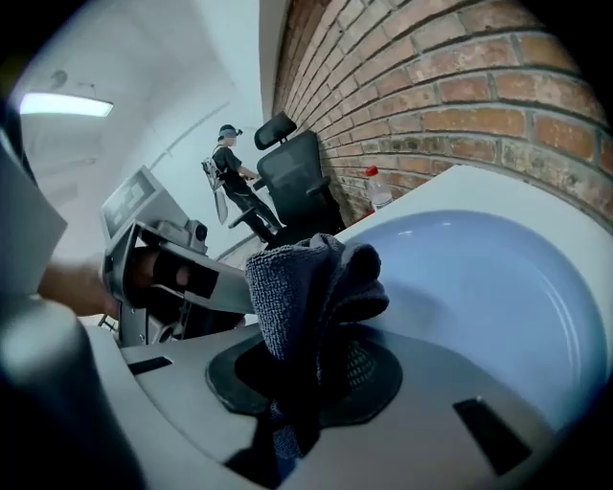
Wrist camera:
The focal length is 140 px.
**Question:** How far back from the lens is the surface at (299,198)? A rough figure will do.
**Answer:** The camera is 97cm from the surface at (299,198).

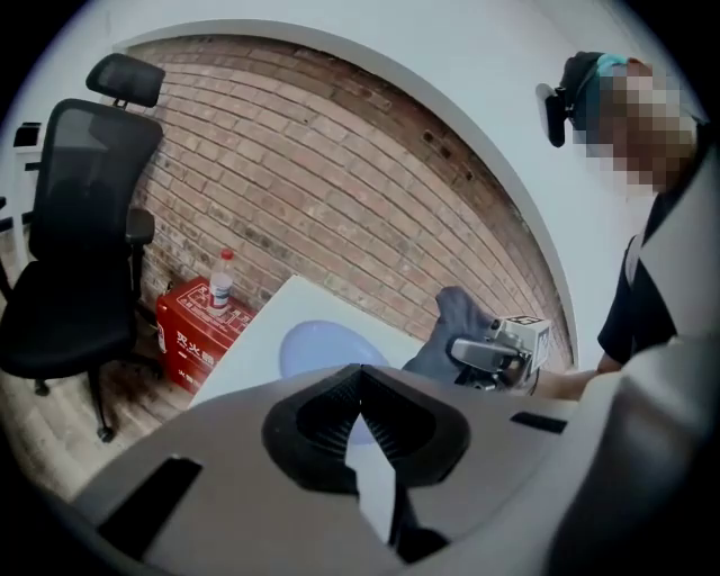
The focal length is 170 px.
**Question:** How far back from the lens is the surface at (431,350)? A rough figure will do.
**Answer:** The camera is 18cm from the surface at (431,350).

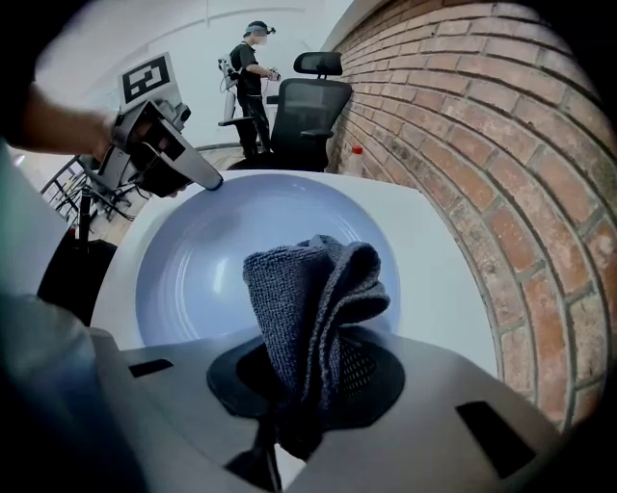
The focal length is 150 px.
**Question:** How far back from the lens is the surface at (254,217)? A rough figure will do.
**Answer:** The camera is 18cm from the surface at (254,217).

